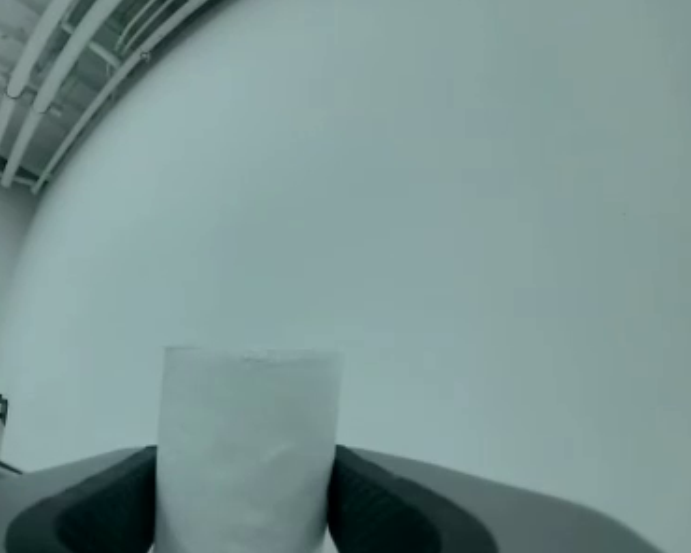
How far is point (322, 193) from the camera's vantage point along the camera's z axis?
0.27 meters

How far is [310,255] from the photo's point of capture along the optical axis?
0.802 feet

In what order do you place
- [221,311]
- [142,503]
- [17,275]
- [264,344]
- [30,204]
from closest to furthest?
[142,503], [264,344], [221,311], [17,275], [30,204]

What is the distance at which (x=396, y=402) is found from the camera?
0.18 metres

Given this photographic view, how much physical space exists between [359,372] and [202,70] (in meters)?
0.77

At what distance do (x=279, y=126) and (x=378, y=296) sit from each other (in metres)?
0.26

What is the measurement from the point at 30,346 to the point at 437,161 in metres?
1.01

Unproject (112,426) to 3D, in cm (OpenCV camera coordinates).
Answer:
(-28.2, 19.1, 24.1)

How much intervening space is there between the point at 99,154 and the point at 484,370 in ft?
4.00

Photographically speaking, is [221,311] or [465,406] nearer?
[465,406]

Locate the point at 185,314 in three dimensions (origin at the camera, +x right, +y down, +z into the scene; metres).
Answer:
(-0.170, 0.040, 0.269)

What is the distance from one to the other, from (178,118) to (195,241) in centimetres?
39.1

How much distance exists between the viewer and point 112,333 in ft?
1.01

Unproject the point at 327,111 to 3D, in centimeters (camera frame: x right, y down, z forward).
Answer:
(-1.1, -19.0, 31.3)

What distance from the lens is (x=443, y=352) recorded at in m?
0.18

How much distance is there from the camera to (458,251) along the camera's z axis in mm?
204

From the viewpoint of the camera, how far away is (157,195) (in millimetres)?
402

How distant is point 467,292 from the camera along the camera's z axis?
191mm

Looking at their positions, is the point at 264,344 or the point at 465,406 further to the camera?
the point at 264,344

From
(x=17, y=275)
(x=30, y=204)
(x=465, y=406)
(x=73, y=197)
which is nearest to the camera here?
(x=465, y=406)

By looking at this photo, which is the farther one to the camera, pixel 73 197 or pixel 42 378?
pixel 73 197

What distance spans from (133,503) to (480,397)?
0.18m

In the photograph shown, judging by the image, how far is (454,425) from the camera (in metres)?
0.16
